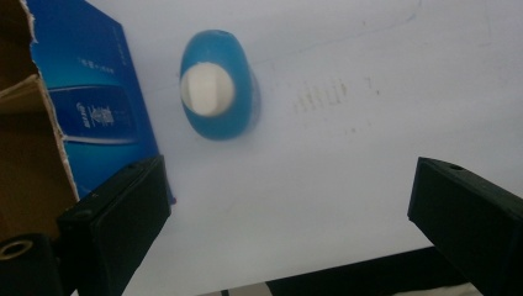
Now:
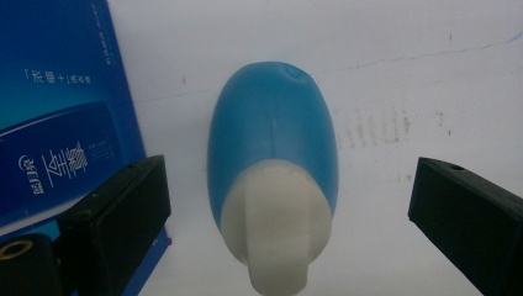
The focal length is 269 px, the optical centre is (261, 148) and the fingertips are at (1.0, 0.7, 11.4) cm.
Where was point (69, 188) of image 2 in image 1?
[102, 129]
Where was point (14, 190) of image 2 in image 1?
[73, 120]
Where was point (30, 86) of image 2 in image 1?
[79, 67]
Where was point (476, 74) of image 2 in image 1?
[389, 47]
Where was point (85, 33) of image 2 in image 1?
[109, 44]
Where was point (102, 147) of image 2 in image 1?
[123, 115]
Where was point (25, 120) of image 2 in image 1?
[78, 84]
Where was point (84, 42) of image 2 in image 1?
[108, 46]
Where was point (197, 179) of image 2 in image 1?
[191, 147]
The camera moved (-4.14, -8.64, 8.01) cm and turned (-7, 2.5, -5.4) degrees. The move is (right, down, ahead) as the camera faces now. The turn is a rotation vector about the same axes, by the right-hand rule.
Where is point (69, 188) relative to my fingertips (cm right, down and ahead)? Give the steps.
Match in image 1: (102, 129)
Lens distortion: small
Without the rotation = (102, 129) rotated by (7, -2.5, 5.4) degrees = (87, 78)
Disparity in y = 78 - 188 = -110 px
Pixels from centre = 78 - 148 = -70 px
Depth = (focal length * move down - pixels from centre * move ahead) / disparity = (269 * (-8.64) - (-70) * 8.01) / (-110) = (-2324.16 - (-560.7)) / (-110) = -1763.46 / (-110) = 16.0 cm
Right of the camera ≈ -11.6 cm
Down from the camera ≈ 2.4 cm
From the fingertips = (right, down, depth) - fingertips = (-11.6, 2.4, 16.0) - (1.0, 0.7, 11.4) = (-12.6, 1.7, 4.6) cm
Between the fingers? no
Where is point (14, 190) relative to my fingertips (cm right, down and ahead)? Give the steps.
Match in image 1: (73, 120)
Lens distortion: small
Without the rotation = (73, 120) rotated by (7, -2.5, 5.4) degrees = (55, 65)
Disparity in y = 65 - 190 = -125 px
Pixels from centre = 65 - 148 = -83 px
Depth = (focal length * move down - pixels from centre * move ahead) / disparity = (269 * (-8.64) - (-83) * 8.01) / (-125) = (-2324.16 - (-664.83)) / (-125) = -1659.33 / (-125) = 13.3 cm
Right of the camera ≈ -12.4 cm
Down from the camera ≈ 2.1 cm
From the fingertips = (right, down, depth) - fingertips = (-12.4, 2.1, 13.3) - (1.0, 0.7, 11.4) = (-13.4, 1.4, 1.9) cm
Between the fingers? no
